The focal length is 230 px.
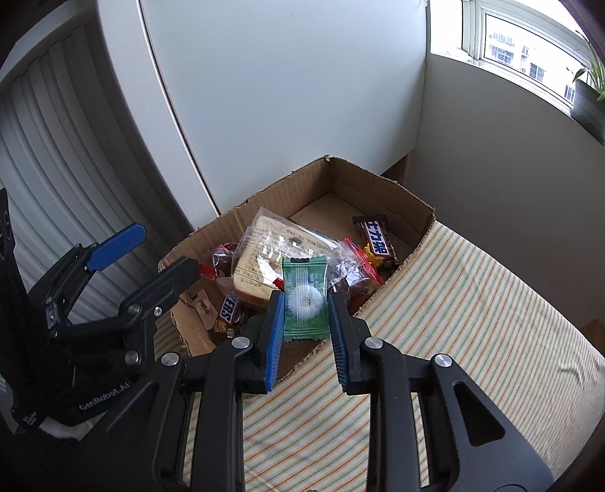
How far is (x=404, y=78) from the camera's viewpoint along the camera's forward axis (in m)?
0.404

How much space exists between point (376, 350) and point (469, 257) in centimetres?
24.9

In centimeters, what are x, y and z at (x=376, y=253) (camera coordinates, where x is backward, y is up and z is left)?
(-23.3, -1.5, -7.5)

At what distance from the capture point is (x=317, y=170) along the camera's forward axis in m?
0.298

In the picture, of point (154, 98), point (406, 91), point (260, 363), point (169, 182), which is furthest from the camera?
point (406, 91)

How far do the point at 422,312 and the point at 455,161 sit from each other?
0.559m

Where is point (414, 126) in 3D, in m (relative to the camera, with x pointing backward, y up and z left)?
(-0.561, 0.325, -0.321)

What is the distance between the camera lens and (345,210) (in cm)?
30.9

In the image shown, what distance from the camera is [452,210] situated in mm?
655

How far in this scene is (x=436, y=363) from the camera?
0.199ft

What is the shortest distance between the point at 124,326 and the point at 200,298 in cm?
17.0

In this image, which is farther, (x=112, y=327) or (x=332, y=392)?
(x=332, y=392)

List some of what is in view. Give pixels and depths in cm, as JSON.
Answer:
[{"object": "cardboard box", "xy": [378, 185], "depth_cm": 26.3}]

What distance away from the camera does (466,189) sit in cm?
57.2

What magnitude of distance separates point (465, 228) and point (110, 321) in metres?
0.856

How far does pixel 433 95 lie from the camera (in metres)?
0.479

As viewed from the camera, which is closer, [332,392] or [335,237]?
[332,392]

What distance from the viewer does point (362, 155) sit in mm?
460
